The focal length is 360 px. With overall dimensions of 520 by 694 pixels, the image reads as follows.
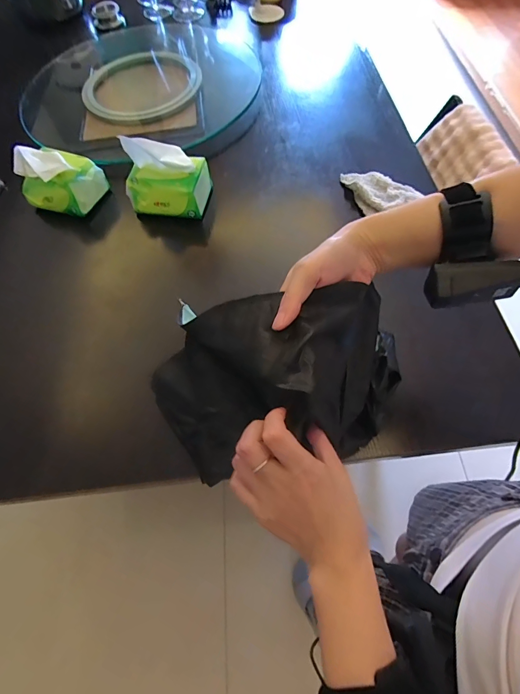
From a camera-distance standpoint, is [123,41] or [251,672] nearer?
[251,672]

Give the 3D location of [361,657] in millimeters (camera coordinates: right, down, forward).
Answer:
(65, 200, 233)

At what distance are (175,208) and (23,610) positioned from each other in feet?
4.508

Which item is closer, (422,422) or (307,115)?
(422,422)

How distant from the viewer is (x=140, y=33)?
4.134ft

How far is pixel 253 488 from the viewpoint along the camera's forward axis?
0.289 m

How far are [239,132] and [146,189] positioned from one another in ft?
1.098

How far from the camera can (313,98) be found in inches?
35.13

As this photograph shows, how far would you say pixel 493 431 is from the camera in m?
0.487

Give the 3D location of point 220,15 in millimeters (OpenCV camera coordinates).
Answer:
(-131, -1101, 1203)

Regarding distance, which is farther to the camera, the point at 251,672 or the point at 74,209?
the point at 251,672

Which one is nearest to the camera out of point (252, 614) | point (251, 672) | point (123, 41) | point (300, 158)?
point (300, 158)

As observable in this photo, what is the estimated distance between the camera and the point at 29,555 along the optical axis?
4.087 feet

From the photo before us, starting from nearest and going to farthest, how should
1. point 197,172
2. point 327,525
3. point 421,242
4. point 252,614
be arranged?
point 327,525, point 421,242, point 197,172, point 252,614

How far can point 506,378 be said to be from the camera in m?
0.520

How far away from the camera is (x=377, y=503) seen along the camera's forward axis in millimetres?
1165

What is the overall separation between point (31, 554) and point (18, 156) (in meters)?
1.256

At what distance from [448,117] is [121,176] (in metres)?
0.751

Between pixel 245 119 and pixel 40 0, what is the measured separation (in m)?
0.935

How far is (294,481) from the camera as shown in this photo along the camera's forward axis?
0.268 meters

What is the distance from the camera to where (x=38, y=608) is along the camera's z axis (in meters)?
1.196

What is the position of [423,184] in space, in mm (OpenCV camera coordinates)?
(308, -304, 679)

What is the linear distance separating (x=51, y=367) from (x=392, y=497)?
1.002 metres
